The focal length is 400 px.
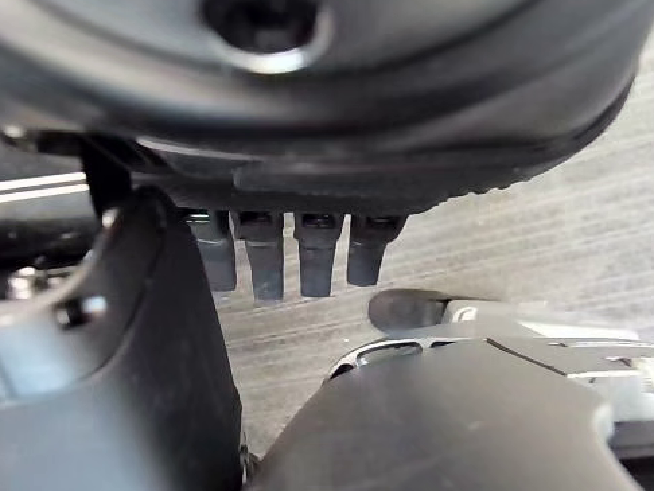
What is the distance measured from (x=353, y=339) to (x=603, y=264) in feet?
1.156

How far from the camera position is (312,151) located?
62 mm

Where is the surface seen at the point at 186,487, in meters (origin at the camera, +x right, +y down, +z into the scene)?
(-0.021, 0.037, 0.061)

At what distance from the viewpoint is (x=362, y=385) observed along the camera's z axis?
0.111 meters

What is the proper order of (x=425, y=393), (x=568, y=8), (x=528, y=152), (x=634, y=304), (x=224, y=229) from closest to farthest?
(x=568, y=8) → (x=528, y=152) → (x=425, y=393) → (x=224, y=229) → (x=634, y=304)

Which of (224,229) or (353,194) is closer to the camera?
(353,194)

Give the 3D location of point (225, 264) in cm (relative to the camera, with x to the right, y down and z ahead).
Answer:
(-3.8, 0.7, 14.9)

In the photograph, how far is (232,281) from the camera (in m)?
0.158

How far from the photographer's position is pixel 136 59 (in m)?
0.047

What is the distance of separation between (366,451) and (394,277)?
0.551 meters

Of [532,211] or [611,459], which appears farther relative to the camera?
[532,211]

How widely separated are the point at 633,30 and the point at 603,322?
0.619 m

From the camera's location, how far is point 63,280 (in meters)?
0.052

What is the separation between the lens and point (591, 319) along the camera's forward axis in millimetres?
565

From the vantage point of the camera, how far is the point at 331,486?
7.0 cm

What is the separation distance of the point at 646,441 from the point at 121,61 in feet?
0.475

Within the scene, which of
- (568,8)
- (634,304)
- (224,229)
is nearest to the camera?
(568,8)

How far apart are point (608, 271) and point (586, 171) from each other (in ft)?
0.447

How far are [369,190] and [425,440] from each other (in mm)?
50

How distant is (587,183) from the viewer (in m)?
0.568

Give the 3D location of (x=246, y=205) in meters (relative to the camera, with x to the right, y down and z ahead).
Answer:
(-0.018, -0.009, 0.090)

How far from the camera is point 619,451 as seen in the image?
0.108 meters

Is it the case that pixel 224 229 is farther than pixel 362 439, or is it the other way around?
pixel 224 229
